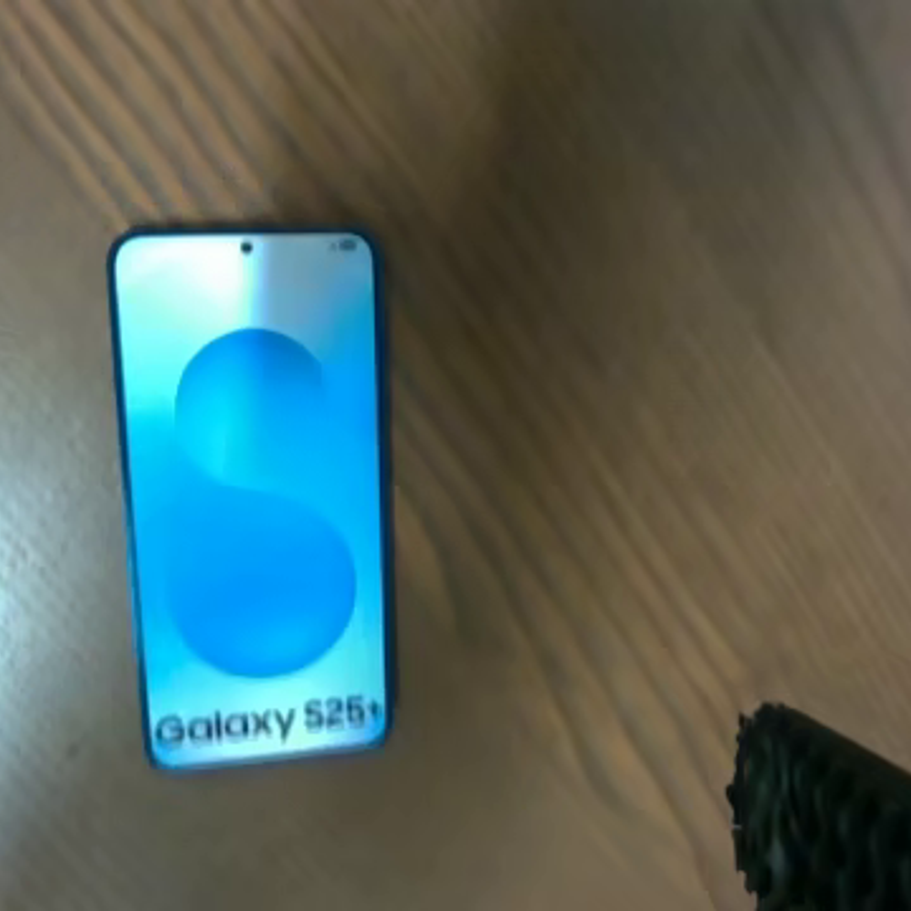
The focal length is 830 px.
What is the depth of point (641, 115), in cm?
25.5
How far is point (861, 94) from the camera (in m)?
0.269
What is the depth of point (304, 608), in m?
0.247
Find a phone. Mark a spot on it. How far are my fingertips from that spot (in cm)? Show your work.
Where the fingertips would meet: pixel (342, 748), depth ≈ 9.5 cm
Phone: pixel (246, 307), depth ≈ 23.1 cm
Ahead = object depth - fingertip depth = 23.1 - 9.5 = 13.6 cm
Right of the fingertips ≈ -2.8 cm
Down from the fingertips ≈ -7.6 cm
Straight-line distance = √(ahead² + right² + down²) = √(13.6² + (-2.8)² + (-7.6)²) = 15.8 cm
